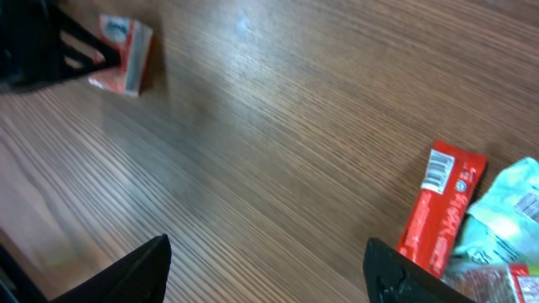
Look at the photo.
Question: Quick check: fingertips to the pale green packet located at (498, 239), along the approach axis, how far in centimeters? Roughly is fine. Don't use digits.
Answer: six centimetres

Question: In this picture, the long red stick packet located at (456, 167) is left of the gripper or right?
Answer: right

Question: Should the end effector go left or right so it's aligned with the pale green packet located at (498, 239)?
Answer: right

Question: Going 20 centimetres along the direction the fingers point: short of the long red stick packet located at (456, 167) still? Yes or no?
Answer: no

